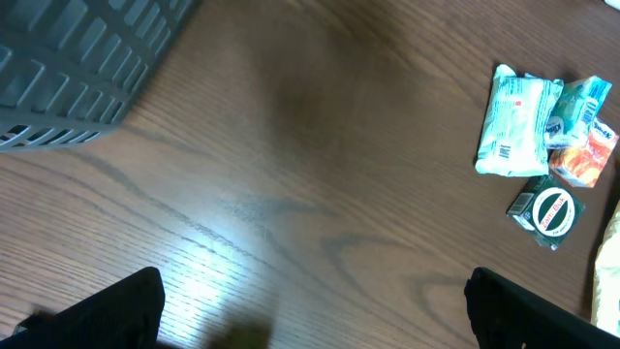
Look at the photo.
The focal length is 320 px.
Input: What vertical jog, in the end effector's frame, puts the fingertips in line with the teal packet at (584, 93), in inches? Answer in a sentence.
Output: You need 0.2 inches up.
Input: I need the distance between the fingertips and the round logo at (554, 205). (in inches) Tell me briefly.
Output: roughly 15.0 inches
Input: Right or left: which way to slide the gripper toward the teal packet at (584, 93)? Tell me briefly.
Output: Easy: right.
